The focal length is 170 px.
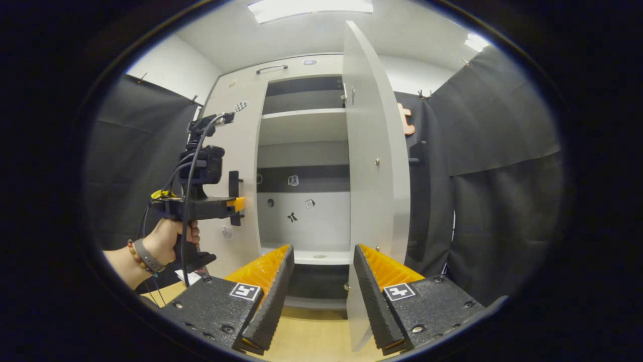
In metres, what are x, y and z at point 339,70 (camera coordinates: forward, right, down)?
(0.377, 0.052, -0.404)

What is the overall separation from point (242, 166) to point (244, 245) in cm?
24.3

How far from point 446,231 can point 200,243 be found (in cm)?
132.6

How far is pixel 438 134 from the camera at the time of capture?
0.866 m

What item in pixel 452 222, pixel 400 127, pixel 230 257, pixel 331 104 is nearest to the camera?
pixel 400 127

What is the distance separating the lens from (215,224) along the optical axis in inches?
15.02

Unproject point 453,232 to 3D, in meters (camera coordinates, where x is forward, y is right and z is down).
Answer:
(0.777, 0.894, 0.367)

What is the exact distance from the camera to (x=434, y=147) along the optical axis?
2.848 ft

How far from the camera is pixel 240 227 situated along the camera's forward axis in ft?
1.238

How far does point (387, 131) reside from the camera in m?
0.117

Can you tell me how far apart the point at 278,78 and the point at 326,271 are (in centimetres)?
76.8

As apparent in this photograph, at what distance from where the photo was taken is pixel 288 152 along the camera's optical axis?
2.276ft

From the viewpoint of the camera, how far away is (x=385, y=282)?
7.8cm

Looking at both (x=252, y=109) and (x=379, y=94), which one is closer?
(x=379, y=94)

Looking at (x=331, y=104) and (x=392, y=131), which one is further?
(x=331, y=104)

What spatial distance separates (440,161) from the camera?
33.58 inches

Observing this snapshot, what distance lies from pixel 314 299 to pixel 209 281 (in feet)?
2.062

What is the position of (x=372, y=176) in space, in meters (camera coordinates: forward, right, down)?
(0.175, 0.056, -0.011)

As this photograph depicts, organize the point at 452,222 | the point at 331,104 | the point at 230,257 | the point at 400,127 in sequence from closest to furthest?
the point at 400,127, the point at 230,257, the point at 331,104, the point at 452,222

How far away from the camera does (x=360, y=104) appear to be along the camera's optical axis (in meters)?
0.205

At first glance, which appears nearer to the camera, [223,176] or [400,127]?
[400,127]

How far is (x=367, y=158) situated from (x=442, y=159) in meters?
1.010

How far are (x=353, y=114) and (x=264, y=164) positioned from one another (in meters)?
0.544
